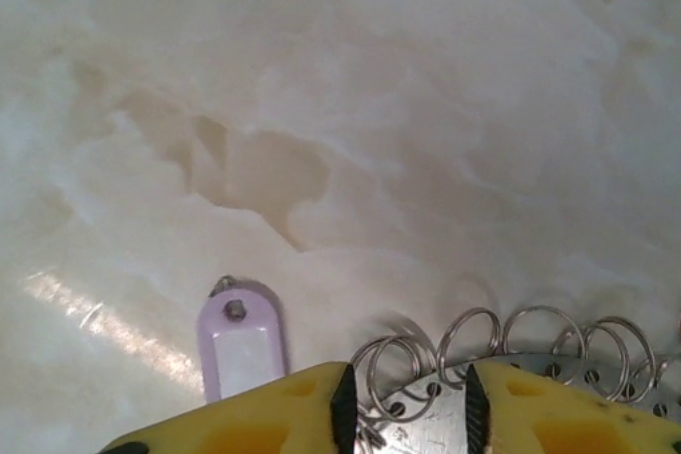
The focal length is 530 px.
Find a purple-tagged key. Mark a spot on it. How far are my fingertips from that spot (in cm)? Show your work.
Where the fingertips would meet: pixel (412, 387), depth: about 9.3 cm
Purple-tagged key: pixel (239, 329), depth: about 14.6 cm
Ahead = object depth - fingertip depth = 14.6 - 9.3 = 5.3 cm
Right of the fingertips: about -4.8 cm
Down from the fingertips: about 0.4 cm
Straight-line distance = sqrt(ahead^2 + right^2 + down^2) = sqrt(5.3^2 + (-4.8)^2 + 0.4^2) = 7.2 cm
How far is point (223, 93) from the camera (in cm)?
14.3
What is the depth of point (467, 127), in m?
0.146
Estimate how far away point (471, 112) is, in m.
0.146
